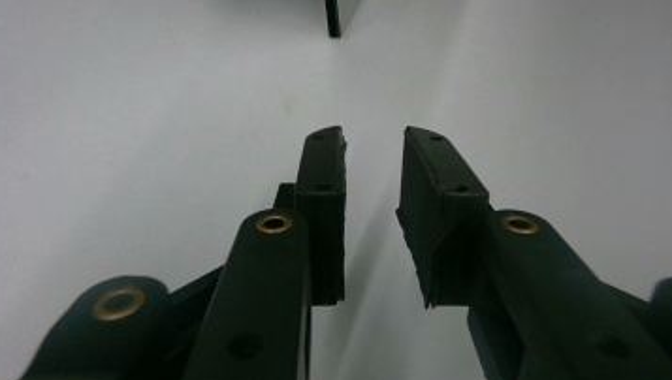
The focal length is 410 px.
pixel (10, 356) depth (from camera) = 11 cm
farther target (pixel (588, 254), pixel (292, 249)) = pixel (588, 254)
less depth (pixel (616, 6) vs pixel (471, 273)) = pixel (471, 273)
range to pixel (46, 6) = 17 cm
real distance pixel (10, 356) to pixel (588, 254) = 17 cm
